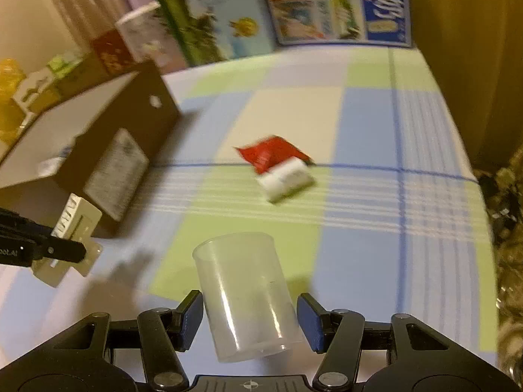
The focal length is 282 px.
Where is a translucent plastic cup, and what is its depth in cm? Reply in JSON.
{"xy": [244, 294], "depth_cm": 13.7}
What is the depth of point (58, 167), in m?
0.231
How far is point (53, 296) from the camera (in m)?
0.295
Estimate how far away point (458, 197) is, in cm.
22.0
